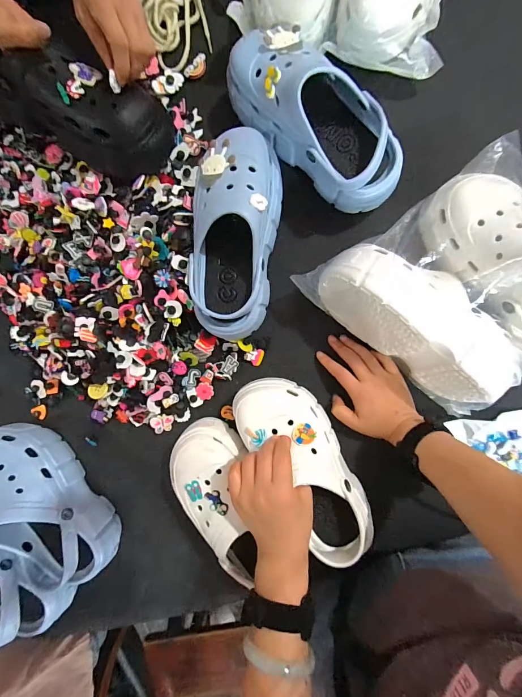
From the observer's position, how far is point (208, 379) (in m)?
0.475

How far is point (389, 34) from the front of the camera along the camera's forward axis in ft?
1.273

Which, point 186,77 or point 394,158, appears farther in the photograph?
point 186,77

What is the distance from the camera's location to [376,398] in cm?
43.1

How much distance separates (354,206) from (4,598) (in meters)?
0.684

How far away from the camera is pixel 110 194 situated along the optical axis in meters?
0.449

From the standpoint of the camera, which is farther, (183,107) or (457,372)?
(183,107)

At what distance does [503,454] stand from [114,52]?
2.237ft

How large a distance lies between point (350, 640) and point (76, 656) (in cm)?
47.5

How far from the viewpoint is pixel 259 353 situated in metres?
0.469

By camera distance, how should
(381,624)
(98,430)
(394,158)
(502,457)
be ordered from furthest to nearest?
(98,430) > (502,457) > (394,158) > (381,624)

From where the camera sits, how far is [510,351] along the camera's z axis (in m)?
0.369

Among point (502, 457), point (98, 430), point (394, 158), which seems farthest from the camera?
point (98, 430)

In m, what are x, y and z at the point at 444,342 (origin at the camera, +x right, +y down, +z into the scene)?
(0.203, -0.007, 0.354)

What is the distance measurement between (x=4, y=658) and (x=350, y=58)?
98.2cm

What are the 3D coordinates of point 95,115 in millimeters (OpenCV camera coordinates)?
(-198, -279, 381)

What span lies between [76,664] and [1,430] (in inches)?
15.88

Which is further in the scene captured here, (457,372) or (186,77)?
(186,77)

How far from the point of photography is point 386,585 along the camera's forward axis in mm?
370

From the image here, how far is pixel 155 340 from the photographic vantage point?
0.444 m

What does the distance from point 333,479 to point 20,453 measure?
43.4 cm

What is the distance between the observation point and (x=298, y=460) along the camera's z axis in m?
0.377

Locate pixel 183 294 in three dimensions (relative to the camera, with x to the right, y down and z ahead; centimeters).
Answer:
(-10.4, -7.3, 42.8)
